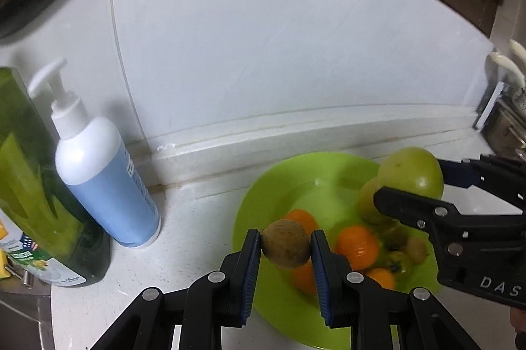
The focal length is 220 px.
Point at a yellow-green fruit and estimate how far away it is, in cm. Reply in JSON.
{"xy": [411, 169], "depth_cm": 12.4}
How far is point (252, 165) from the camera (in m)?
0.271
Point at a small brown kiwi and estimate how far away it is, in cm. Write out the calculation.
Location: (284, 240)
Opposite edges: (285, 219), (285, 268)
Span in pixels = 268 - 219 = 49 px
Actual span: about 2.6 cm
Distance from the camera = focal length * actual span / span in pixels = 220 * 2.6 / 49 = 11.7 cm
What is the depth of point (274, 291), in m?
0.164
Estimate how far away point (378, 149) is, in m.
0.322
